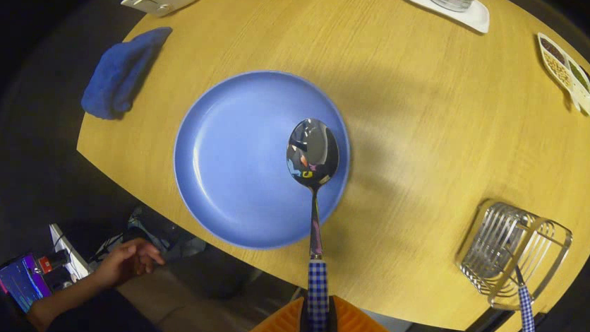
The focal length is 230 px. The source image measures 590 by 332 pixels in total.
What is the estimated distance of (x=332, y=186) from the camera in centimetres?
22.4

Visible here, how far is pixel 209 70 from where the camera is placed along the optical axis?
287 mm

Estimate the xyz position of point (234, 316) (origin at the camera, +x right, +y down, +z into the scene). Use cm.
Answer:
(-9.8, 24.5, 26.2)

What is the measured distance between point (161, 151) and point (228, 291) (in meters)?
0.28

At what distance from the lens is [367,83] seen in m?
0.23

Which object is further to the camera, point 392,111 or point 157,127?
point 157,127

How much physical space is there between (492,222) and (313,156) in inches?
7.83

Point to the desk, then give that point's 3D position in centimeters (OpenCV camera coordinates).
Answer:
(428, 123), at (13.5, -5.8, 21.1)

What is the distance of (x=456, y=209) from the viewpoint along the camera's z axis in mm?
201

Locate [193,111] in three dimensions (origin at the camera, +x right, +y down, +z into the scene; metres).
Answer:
(-0.118, -0.076, 0.246)

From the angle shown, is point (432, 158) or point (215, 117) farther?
point (215, 117)

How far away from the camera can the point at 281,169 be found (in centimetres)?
25.2

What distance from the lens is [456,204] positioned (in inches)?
7.94

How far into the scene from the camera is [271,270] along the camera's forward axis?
27.0 cm

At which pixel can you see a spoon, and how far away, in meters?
(312, 158), 0.167 meters

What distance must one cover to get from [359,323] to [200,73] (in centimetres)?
36.1

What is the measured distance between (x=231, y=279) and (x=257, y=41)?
44.0 cm

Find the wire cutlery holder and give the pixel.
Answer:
(512, 253)

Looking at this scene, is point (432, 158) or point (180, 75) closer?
point (432, 158)

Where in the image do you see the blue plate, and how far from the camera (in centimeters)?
[230, 158], 26.5 centimeters

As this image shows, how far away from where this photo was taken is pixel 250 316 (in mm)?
276
